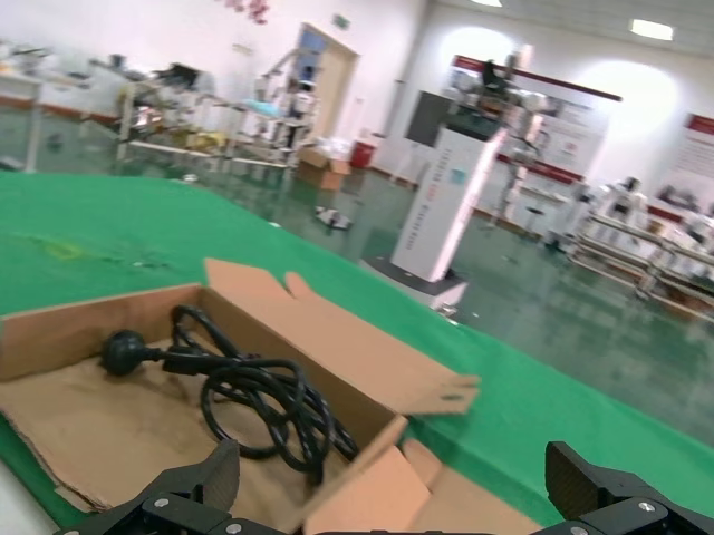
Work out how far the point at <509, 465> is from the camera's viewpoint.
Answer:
16.5 inches
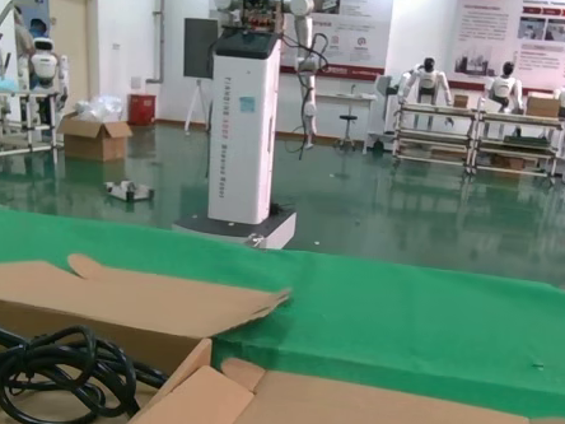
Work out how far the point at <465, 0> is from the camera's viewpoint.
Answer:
240.7 inches
